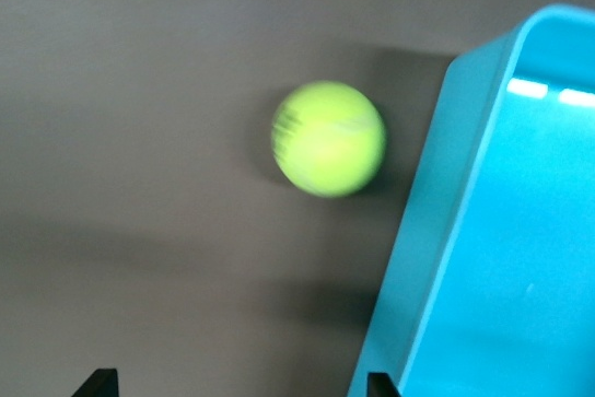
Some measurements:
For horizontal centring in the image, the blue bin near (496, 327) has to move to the left.
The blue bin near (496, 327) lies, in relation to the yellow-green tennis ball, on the right side of it in the image.
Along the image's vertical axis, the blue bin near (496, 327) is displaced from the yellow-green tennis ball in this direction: down.
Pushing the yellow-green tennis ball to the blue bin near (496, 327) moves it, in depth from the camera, farther
